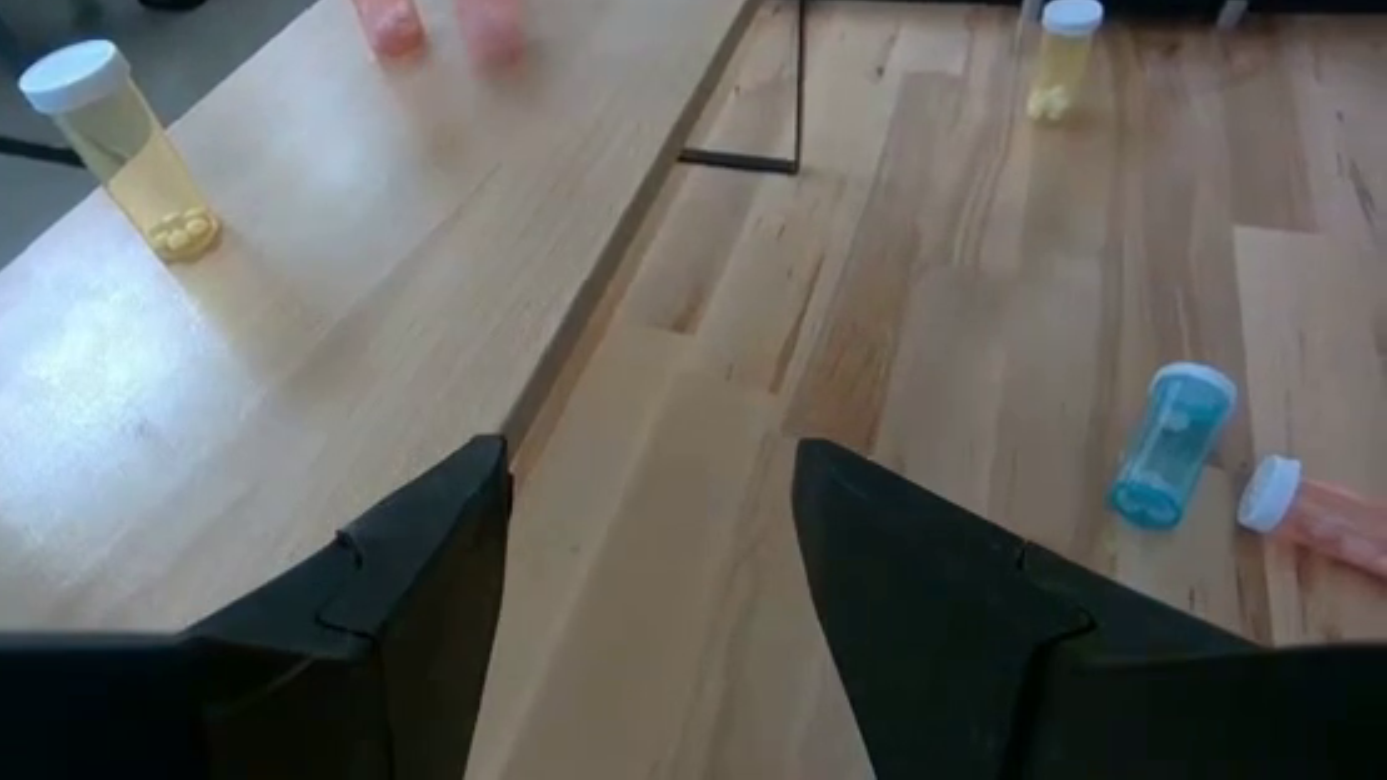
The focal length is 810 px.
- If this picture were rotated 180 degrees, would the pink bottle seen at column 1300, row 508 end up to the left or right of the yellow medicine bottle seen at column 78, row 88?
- Left
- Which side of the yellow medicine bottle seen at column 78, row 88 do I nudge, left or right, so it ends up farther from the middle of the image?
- Right
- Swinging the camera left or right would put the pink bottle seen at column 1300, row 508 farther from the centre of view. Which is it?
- Left
